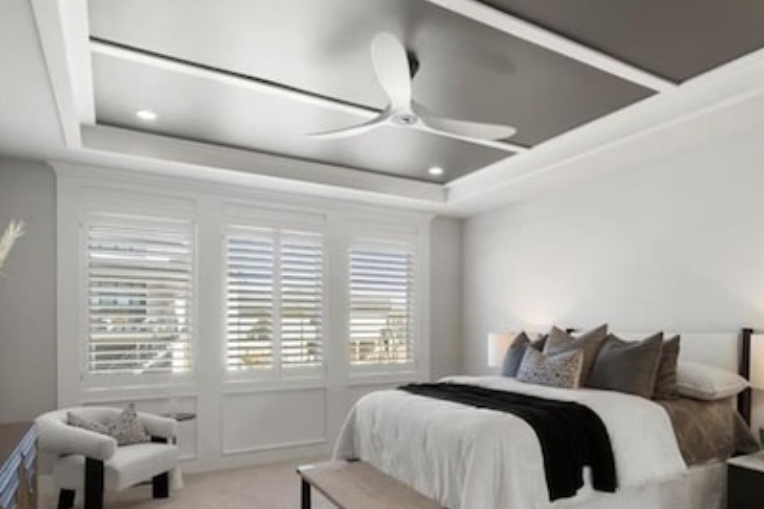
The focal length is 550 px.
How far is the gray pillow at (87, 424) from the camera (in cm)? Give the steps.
Endpoints: (66, 420), (109, 432)
Physical span ≈ 31.7 cm
Span in the image = √((109 − 66)² + (432 − 420)²) = 45 px
Depth = focal length × physical span / span in the image = 550 × 31.7 / 45 = 387.4 cm
